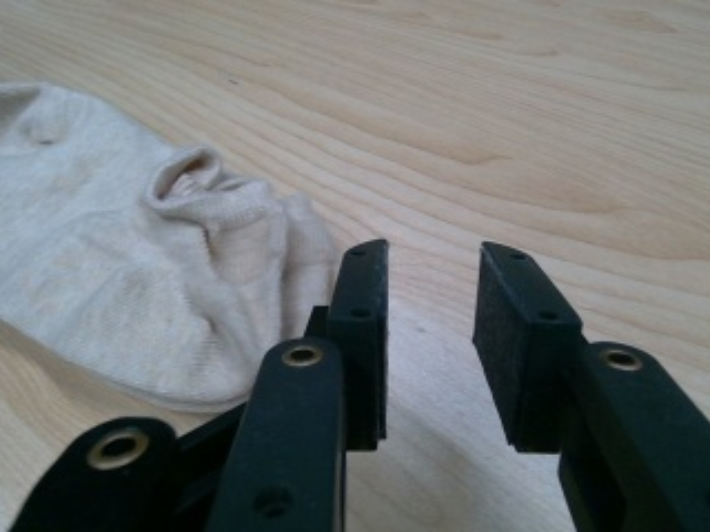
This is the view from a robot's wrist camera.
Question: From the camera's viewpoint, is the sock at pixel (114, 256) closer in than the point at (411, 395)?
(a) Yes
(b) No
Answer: (b)

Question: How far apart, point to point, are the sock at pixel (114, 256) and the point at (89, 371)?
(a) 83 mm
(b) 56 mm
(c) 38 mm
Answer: (c)

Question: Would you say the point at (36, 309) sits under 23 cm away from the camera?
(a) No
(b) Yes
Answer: (b)

